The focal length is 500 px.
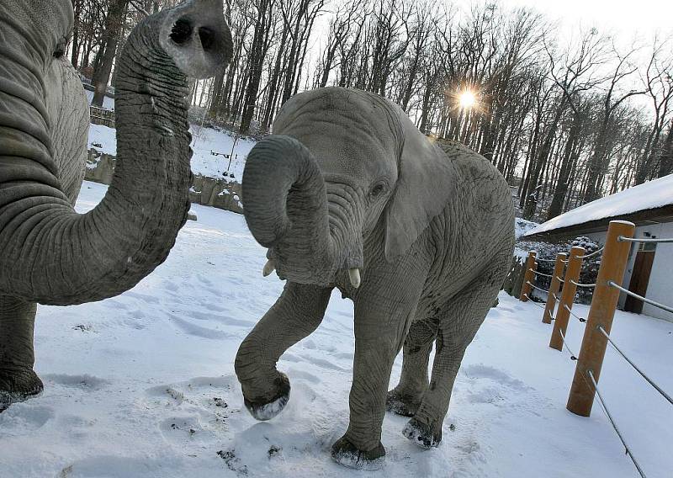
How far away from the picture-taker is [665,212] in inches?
358

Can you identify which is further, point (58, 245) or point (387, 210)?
point (387, 210)

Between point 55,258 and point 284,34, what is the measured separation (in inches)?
1279

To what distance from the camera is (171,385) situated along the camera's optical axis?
9.77 feet

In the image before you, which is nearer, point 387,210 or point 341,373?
point 387,210

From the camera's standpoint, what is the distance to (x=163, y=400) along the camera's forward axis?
109 inches

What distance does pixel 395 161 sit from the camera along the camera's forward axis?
2.51 meters

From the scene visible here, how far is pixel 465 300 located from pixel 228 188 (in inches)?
474

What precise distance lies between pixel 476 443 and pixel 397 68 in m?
32.0

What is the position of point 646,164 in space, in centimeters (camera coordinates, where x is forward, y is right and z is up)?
(3073, 1906, 458)

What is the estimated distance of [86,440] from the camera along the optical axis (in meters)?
2.21

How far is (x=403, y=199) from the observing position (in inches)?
99.4

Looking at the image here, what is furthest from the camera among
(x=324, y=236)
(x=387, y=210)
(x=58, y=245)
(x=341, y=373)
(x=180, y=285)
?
(x=180, y=285)

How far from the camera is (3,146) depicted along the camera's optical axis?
4.15 ft

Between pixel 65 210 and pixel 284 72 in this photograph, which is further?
pixel 284 72

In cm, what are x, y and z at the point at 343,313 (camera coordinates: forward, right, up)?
(610, 9, -91)

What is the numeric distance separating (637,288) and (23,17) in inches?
510

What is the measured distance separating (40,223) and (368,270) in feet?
5.38

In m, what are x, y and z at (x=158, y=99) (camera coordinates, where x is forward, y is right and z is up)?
(1.18, -0.42, 0.33)

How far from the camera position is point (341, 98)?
2.40 metres

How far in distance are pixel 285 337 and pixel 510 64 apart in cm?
3013

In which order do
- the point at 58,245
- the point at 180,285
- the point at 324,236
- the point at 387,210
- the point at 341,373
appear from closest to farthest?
the point at 58,245 < the point at 324,236 < the point at 387,210 < the point at 341,373 < the point at 180,285

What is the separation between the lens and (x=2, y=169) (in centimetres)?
124
